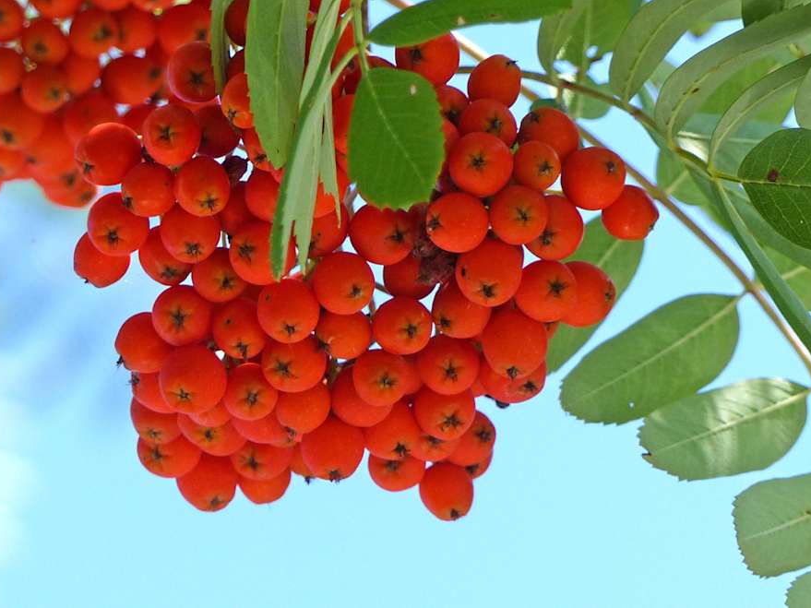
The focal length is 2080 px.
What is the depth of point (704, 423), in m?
0.37
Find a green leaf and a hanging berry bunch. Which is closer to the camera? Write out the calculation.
Green leaf: pixel (284, 28), depth ≈ 29.8 cm
Hanging berry bunch: pixel (327, 315), depth ≈ 33.0 cm
Compare the depths: 29.8 < 33.0
Closer to the camera: green leaf
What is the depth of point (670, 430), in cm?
36.5
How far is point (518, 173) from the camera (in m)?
0.32
